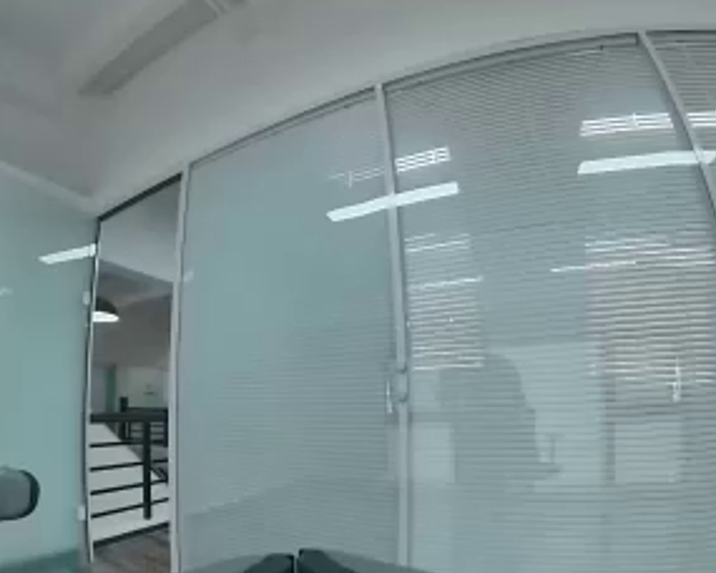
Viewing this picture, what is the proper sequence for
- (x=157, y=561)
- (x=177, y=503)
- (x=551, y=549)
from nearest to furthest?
1. (x=551, y=549)
2. (x=177, y=503)
3. (x=157, y=561)

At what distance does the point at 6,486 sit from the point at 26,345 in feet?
8.394

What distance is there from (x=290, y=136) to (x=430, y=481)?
1688 millimetres

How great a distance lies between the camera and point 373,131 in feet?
5.604

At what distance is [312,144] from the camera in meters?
1.813

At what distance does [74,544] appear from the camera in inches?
66.81

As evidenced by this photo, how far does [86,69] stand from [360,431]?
336.5 centimetres

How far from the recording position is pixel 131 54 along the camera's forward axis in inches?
99.43

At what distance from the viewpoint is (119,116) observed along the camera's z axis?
2679 millimetres

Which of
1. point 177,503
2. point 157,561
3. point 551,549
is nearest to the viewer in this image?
point 551,549

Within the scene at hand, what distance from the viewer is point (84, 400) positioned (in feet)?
6.801

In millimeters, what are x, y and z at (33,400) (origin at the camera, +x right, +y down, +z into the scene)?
(-2004, 632, 1771)

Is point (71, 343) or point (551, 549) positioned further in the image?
point (71, 343)

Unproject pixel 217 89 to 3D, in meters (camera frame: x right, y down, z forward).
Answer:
(-0.839, -1.274, 2.237)

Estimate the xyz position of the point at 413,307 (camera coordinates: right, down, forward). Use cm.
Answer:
(20.6, 7.6, 142.5)

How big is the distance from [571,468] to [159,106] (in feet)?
10.287

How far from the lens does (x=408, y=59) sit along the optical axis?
5.761 ft

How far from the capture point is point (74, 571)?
1.551 meters

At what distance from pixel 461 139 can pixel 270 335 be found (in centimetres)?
114.0

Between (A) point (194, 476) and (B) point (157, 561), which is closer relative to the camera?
(A) point (194, 476)

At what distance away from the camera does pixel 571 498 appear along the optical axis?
1052 mm

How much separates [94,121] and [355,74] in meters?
2.421

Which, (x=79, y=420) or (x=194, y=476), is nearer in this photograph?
(x=194, y=476)
